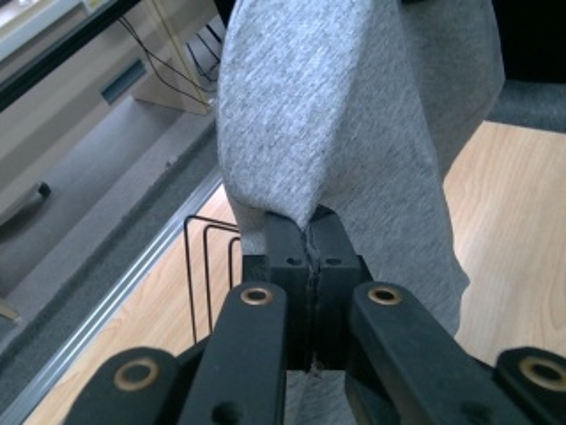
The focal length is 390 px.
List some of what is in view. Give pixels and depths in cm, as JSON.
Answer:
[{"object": "fabric", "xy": [344, 114], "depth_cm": 9.8}]

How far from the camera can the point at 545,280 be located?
0.418 meters

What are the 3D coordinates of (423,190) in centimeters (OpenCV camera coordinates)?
(5.1, -0.8, 14.4)

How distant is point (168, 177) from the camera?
5.169 feet

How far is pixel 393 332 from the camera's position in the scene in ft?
0.210

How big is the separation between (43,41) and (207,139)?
2.314 feet

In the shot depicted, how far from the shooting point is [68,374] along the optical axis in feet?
1.579

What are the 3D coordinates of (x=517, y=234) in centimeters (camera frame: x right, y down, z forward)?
(26.8, 2.5, 45.5)

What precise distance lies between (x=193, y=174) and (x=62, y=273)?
628 millimetres

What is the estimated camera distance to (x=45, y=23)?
1.107m

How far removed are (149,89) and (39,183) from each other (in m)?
0.684

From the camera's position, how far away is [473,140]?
21.84 inches

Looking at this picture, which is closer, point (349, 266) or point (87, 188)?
point (349, 266)

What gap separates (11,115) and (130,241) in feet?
1.852

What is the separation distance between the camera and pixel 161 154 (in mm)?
1681

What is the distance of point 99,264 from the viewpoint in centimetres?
138.5

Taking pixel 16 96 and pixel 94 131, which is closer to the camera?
pixel 16 96
